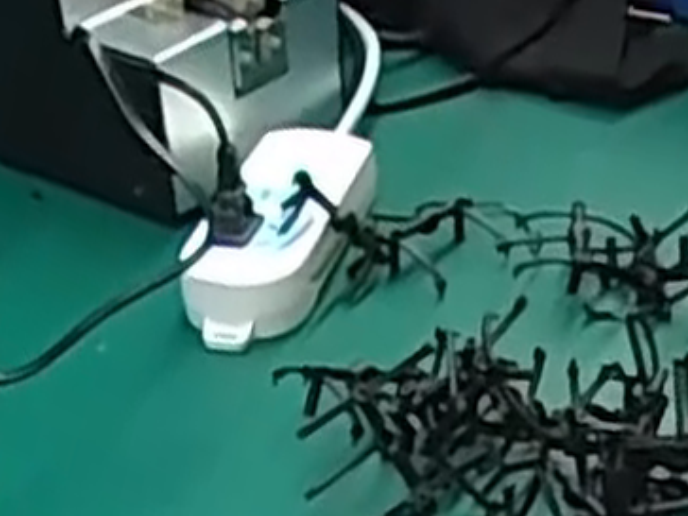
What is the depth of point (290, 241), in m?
0.623
